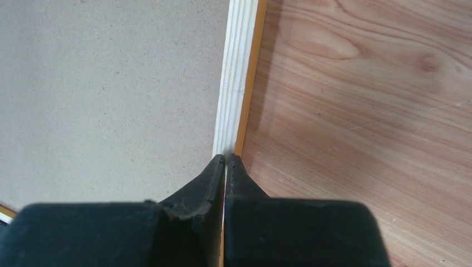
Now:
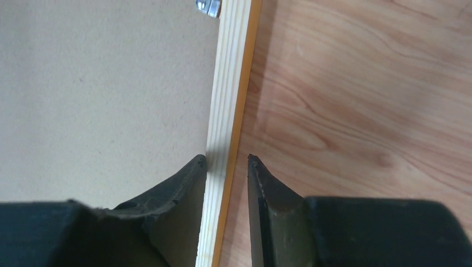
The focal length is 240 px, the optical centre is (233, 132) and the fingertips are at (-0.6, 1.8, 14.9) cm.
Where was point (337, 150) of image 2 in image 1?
[372, 57]
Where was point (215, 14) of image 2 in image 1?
out of view
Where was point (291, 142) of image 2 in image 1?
[318, 53]
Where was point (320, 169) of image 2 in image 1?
[350, 84]
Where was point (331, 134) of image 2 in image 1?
[365, 38]
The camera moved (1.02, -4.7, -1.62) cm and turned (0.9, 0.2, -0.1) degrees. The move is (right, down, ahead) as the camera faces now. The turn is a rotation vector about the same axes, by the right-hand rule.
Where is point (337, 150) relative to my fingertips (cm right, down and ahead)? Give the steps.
Same point in image 1: (372, 57)
Lens distortion: small
Without the rotation = (372, 57) rotated by (-0.9, -0.2, 0.1) degrees = (370, 62)
Disparity in y = 62 - 150 = -88 px
Pixels from centre = 62 - 132 = -70 px
Depth = (focal length × move down - pixels from centre × move ahead) / disparity = (240 × (-4.7) - (-70) × (-1.62)) / (-88) = (-1128 - 113.4) / (-88) = -1241.4 / (-88) = 14.1 cm
Right of the camera = (x - centre x) × depth / focal length = (337 - 233) × 14.1 / 240 = 6.1 cm
Down from the camera = (y - centre y) × depth / focal length = (150 - 132) × 14.1 / 240 = 1.1 cm
Offset = (right, down, depth) - fingertips = (6.1, 1.1, 14.1) - (-0.6, 1.8, 14.9) = (6.7, -0.7, -0.8) cm
Would the fingertips close on that exact spot? no
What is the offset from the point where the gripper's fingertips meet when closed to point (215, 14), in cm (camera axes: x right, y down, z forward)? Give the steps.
Same point in image 1: out of view, so can't triangulate
Estimated depth ≈ 13.0 cm
Right of the camera = (x - centre x) × depth / focal length = (215 - 233) × 13.0 / 240 = -1.0 cm
Down from the camera = (y - centre y) × depth / focal length = (14 - 132) × 13.0 / 240 = -6.4 cm
Offset = (right, down, depth) - fingertips = (-1.0, -6.4, 13.0) - (-0.6, 1.8, 14.9) = (-0.4, -8.2, -1.9) cm
Would the fingertips close on that exact spot? no
